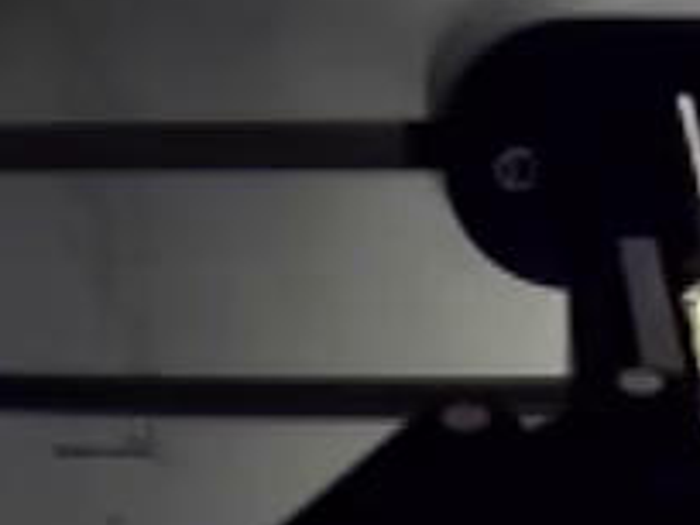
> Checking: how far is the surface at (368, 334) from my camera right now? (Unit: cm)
Roughly 23.6 cm from the viewpoint.
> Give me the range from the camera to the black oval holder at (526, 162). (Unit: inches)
Looks like 8.2 in.
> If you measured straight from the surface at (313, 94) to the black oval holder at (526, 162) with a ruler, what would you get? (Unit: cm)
Best guess: 3.7 cm.
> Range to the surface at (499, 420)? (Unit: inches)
5.2 in from the camera.
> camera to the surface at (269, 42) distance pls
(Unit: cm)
21.3 cm.
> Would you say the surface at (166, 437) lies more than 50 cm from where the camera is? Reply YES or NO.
NO
